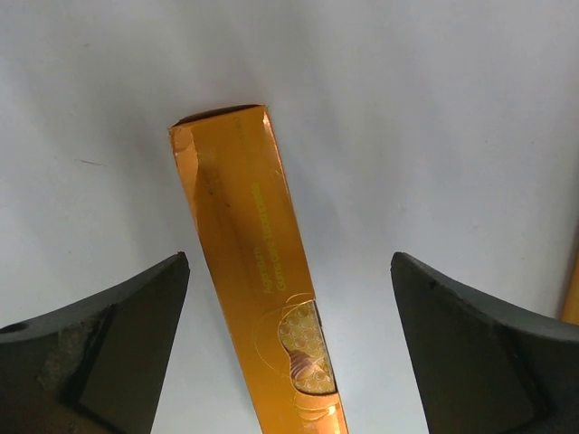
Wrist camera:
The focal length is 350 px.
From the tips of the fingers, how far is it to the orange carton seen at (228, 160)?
4.8 centimeters

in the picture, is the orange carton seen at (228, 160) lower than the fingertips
no

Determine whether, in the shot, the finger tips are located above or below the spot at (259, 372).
above

